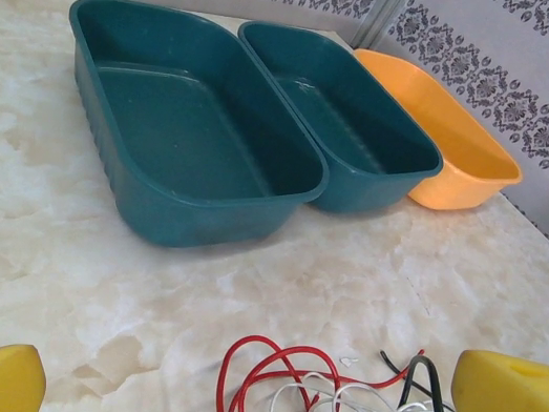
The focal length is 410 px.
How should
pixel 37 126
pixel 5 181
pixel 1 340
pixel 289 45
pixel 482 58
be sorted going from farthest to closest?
pixel 482 58
pixel 289 45
pixel 37 126
pixel 5 181
pixel 1 340

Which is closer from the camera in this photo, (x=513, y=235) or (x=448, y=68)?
(x=513, y=235)

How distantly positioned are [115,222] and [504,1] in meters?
0.678

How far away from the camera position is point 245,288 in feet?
0.975

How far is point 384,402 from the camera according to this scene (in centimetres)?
28.5

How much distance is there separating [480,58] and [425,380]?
0.576 m

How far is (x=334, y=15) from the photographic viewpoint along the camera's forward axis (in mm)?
745

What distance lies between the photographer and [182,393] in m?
0.227

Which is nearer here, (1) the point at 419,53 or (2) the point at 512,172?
(2) the point at 512,172

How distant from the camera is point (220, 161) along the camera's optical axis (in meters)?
0.374

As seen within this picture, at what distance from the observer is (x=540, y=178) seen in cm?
66.0

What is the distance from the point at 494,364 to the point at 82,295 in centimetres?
22.2

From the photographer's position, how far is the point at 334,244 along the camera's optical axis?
0.374m

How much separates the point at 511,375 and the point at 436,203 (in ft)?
1.388

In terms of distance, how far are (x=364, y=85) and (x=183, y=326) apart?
36.6cm

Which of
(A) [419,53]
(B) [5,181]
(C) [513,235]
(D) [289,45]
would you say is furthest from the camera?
(A) [419,53]

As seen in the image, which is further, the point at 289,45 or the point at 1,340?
the point at 289,45

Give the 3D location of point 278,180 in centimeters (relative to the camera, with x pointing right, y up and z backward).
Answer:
(0.3, 2.2, -36.6)

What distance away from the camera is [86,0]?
0.333 m

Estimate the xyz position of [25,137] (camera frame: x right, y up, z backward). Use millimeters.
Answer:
(-187, 52, -297)

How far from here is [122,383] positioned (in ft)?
0.709

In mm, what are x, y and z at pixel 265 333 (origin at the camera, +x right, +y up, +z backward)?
(-7, -87, -279)

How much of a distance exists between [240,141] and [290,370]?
0.224m
